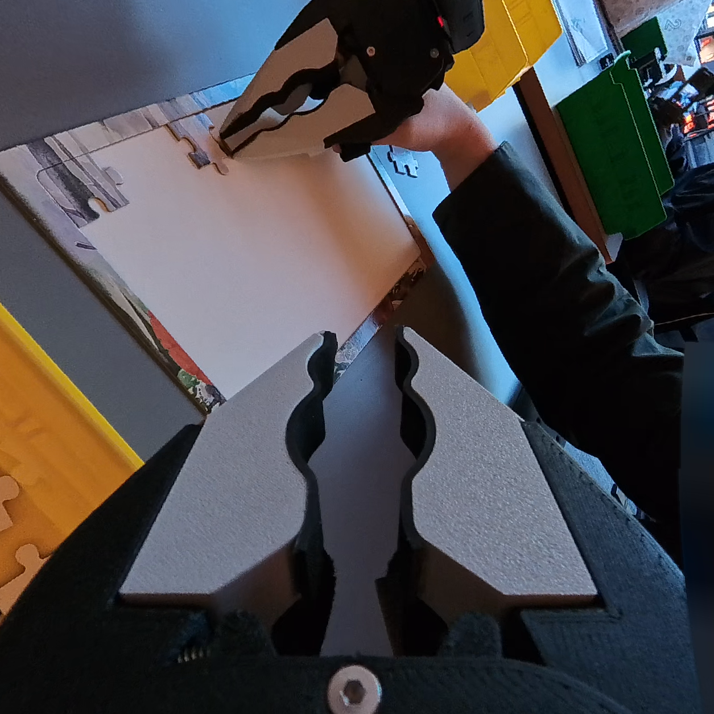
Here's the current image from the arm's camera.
- nearest to cam (the point at (x=656, y=110)|the point at (x=606, y=78)): The point at (x=606, y=78)
- nearest pick (the point at (x=575, y=564), the point at (x=589, y=108)): The point at (x=575, y=564)
- the point at (x=110, y=326) camera range: 10 inches
- camera depth of the point at (x=282, y=9): 16 inches
- depth at the point at (x=603, y=453): 18 inches
- d(the point at (x=606, y=78), the point at (x=603, y=453)): 26 inches
